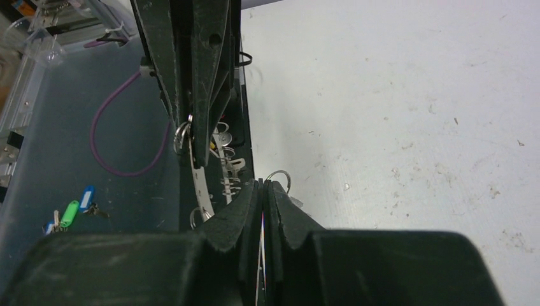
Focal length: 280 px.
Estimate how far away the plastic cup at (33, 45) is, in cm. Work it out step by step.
Physical span ≈ 7.9 cm
Edge pixels: (28, 56), (43, 28)
Apparent span = sqrt((43 - 28)^2 + (56 - 28)^2) = 32 px
Distance = focal length * physical span / apparent span = 280 * 7.9 / 32 = 69.1 cm
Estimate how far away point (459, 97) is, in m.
0.470
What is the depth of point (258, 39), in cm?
60.9
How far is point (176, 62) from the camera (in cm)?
17.1
